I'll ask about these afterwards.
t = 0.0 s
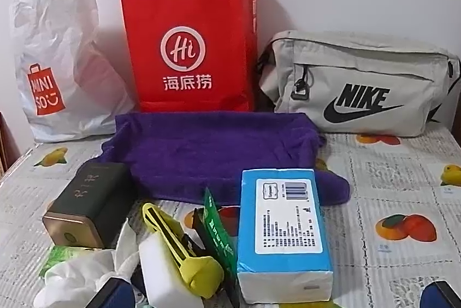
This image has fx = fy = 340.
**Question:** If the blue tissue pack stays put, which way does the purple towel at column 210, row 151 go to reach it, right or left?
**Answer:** Right

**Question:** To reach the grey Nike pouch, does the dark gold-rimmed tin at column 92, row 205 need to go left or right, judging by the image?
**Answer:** Right

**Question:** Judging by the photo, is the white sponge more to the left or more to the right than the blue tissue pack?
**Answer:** Left

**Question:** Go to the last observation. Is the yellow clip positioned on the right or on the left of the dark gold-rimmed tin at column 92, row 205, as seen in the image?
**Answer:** Right

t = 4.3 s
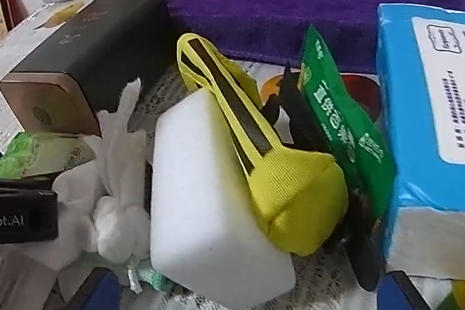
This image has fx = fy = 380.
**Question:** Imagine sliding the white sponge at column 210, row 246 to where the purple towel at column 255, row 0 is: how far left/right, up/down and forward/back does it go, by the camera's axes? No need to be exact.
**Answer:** Right by 19 millimeters, up by 198 millimeters and forward by 245 millimeters

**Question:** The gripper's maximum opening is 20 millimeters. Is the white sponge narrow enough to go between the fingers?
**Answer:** No

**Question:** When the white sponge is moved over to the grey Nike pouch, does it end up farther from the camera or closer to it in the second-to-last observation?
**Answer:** Farther

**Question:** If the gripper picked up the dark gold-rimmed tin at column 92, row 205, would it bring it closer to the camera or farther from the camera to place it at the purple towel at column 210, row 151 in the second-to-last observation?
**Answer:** Farther

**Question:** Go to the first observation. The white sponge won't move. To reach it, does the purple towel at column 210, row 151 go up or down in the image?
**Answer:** Down

